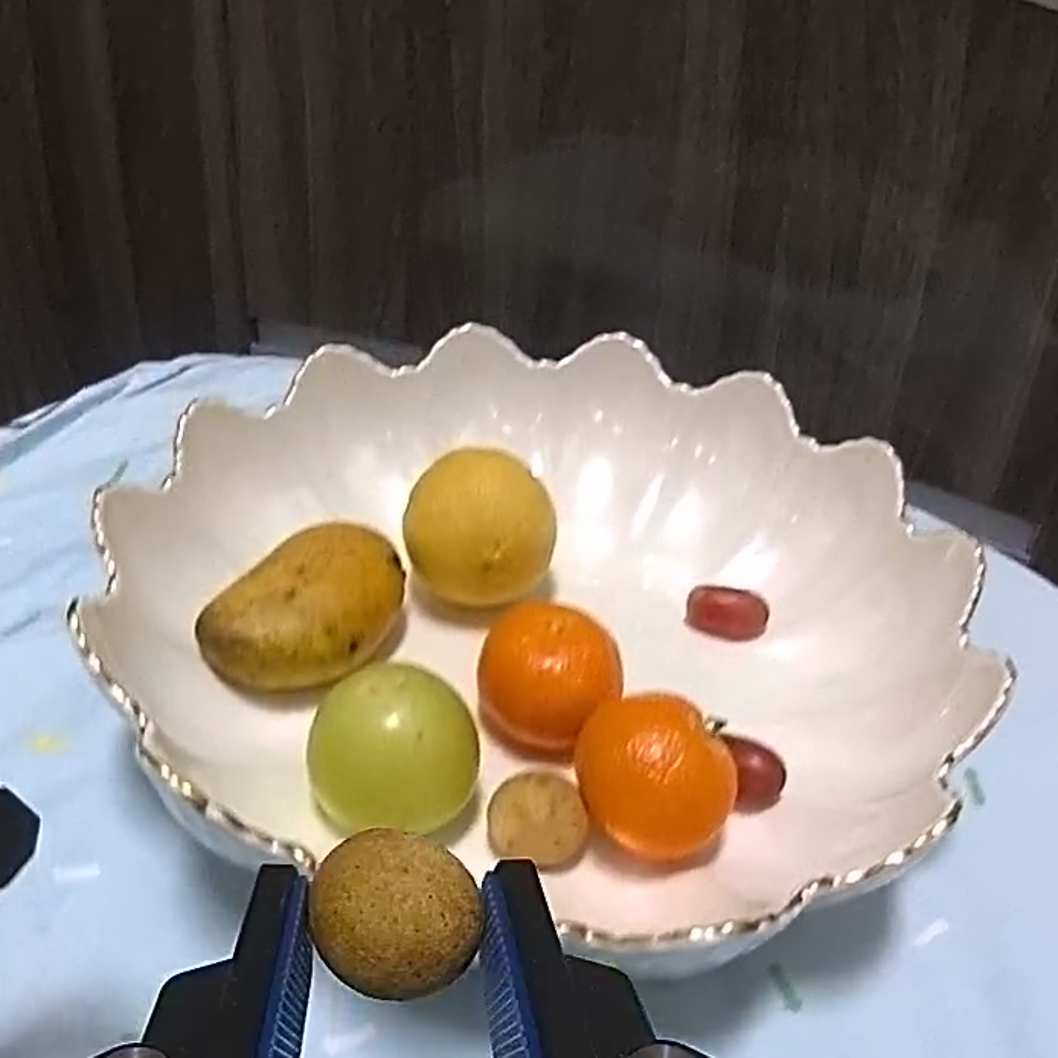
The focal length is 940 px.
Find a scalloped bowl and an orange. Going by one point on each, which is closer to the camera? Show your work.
Scalloped bowl: at (868, 541), depth ≈ 30.0 cm
Orange: at (654, 778), depth ≈ 23.5 cm
Depths: 23.5 < 30.0
Closer to the camera: orange
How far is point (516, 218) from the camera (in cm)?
53.9
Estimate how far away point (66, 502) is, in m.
0.399
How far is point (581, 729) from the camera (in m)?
0.254
